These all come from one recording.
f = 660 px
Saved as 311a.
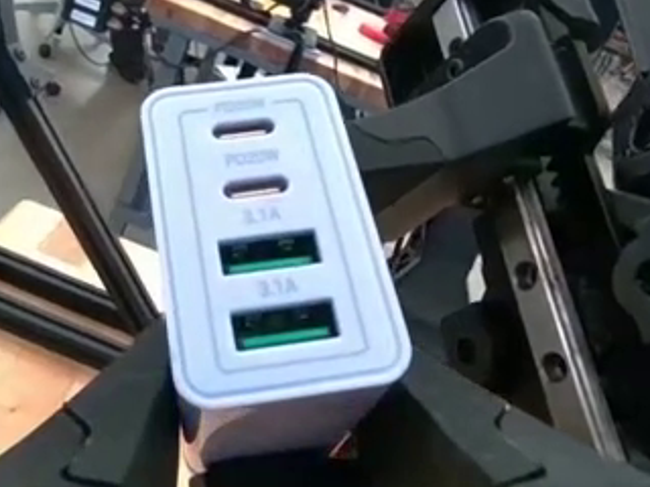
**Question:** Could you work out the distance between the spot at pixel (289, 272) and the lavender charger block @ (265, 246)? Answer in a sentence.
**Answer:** A string stretched from the spot at pixel (289, 272) to the lavender charger block @ (265, 246) would measure 5 mm.

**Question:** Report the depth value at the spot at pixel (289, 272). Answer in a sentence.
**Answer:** In camera coordinates, the spot at pixel (289, 272) has a depth of 84 mm.

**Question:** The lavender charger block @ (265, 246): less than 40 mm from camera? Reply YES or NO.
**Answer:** NO

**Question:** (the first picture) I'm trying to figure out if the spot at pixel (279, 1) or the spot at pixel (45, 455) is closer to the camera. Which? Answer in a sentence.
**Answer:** From the camera's viewpoint, the closer of the spot at pixel (279, 1) and the spot at pixel (45, 455) is the spot at pixel (45, 455).

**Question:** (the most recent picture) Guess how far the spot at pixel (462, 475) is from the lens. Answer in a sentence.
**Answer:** From where the picture was taken, the spot at pixel (462, 475) is about 70 mm away.

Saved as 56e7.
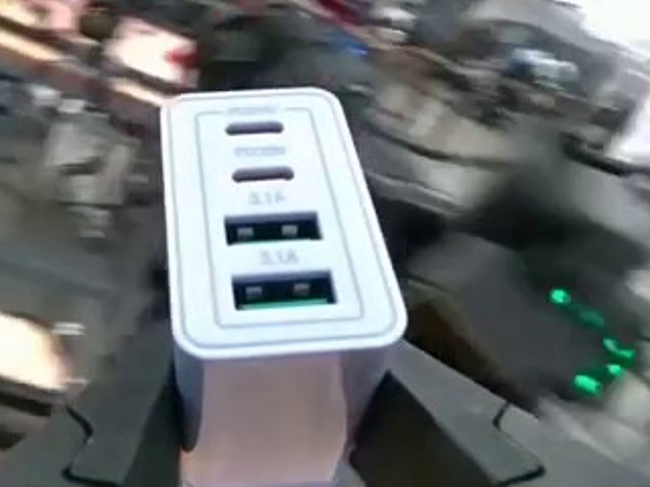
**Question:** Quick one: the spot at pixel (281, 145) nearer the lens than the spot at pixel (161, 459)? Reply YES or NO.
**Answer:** NO

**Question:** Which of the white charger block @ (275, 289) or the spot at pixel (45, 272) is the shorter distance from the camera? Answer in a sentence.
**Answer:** Out of the white charger block @ (275, 289) and the spot at pixel (45, 272), closest to the camera is the white charger block @ (275, 289).

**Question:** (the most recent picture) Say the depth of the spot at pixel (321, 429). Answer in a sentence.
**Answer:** The spot at pixel (321, 429) appears at a camera distance of 95 mm.

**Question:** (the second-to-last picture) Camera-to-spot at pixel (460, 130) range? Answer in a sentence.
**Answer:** The spot at pixel (460, 130) appears at a camera distance of 143 mm.

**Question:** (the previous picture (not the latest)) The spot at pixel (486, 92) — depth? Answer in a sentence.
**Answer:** The camera sees the spot at pixel (486, 92) at a depth of 146 mm.

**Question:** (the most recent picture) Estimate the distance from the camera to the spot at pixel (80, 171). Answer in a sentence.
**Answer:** The range from the camera to the spot at pixel (80, 171) is 2611 mm.

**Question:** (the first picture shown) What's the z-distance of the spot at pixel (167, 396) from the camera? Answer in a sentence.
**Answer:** From where the picture was taken, the spot at pixel (167, 396) is about 78 mm away.

